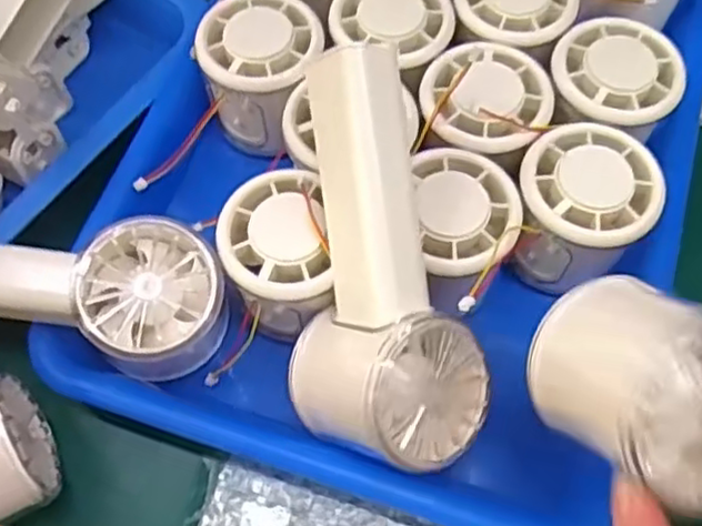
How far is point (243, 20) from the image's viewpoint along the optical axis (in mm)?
336

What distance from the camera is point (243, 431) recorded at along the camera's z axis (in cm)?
32.0

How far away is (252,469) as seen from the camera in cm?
31.2

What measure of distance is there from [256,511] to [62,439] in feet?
0.296

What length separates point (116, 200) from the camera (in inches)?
13.29

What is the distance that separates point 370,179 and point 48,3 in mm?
200

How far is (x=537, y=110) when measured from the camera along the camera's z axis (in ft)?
1.046

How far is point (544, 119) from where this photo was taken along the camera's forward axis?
1.035 ft

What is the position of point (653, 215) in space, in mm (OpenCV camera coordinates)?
(121, -19, 295)

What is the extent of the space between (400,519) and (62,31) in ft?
0.968

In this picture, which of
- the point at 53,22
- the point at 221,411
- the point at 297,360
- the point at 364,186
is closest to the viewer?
the point at 364,186

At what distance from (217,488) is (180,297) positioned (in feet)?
0.269

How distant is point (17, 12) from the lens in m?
0.341

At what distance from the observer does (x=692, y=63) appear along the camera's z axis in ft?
1.190

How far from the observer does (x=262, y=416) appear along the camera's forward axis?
32.3 centimetres

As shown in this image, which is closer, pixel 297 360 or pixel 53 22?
pixel 297 360

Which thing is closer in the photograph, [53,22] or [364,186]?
[364,186]

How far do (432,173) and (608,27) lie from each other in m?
0.113

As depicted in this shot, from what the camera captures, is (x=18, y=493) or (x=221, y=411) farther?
(x=221, y=411)

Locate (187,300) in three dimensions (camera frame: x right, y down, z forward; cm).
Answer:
(-6.6, 1.5, 29.9)

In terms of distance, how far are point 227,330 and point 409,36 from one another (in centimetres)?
15.6

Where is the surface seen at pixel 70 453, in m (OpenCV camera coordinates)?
(-0.121, 0.082, 0.319)

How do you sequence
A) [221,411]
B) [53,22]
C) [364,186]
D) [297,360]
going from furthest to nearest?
[53,22] → [221,411] → [297,360] → [364,186]
